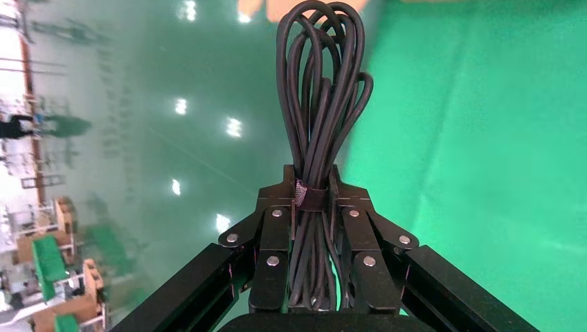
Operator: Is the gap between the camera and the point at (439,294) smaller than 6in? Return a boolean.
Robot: True
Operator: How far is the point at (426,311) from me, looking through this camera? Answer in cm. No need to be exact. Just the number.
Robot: 10
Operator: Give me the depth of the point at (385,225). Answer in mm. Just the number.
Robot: 117
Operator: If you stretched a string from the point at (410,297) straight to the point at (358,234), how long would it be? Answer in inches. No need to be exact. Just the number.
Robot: 1
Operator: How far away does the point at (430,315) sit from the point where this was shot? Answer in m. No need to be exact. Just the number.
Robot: 0.09
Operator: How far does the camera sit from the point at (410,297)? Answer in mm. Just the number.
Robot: 102
